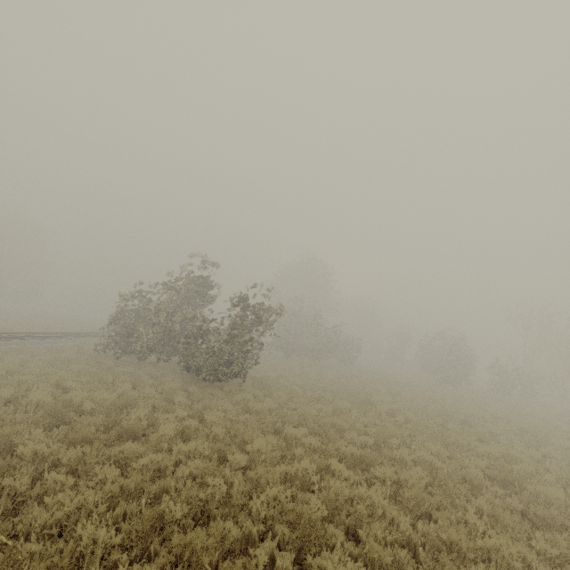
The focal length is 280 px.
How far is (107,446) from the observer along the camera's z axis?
693 centimetres

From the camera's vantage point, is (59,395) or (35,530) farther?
(59,395)

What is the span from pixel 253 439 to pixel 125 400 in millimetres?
4650

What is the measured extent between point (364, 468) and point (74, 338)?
76.9 ft

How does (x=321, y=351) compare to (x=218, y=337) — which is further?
(x=321, y=351)

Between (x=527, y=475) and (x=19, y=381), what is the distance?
53.4 feet

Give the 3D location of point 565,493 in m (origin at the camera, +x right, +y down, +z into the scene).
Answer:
(7.80, 5.80, 7.91)

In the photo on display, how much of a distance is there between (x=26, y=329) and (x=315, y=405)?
24.0m

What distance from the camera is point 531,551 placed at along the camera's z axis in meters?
5.31

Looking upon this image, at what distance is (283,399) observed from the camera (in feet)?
44.2

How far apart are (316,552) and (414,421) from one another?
11092 mm

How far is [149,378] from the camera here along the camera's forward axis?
45.5ft

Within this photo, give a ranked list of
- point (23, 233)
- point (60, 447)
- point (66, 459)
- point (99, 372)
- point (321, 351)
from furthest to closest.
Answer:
point (23, 233), point (321, 351), point (99, 372), point (60, 447), point (66, 459)

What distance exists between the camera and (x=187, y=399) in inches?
461

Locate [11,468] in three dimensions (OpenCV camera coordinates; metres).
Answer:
(-5.01, 3.37, 5.22)

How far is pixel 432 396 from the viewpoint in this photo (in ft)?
72.2

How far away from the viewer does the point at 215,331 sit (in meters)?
14.6

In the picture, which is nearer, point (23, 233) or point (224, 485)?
point (224, 485)

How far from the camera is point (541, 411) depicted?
22.4m

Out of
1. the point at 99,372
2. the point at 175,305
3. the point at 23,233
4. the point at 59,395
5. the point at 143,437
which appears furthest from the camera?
the point at 23,233

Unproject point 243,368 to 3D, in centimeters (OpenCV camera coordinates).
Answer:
(-204, 409, 1401)

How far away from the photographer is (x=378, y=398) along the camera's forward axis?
17859 millimetres
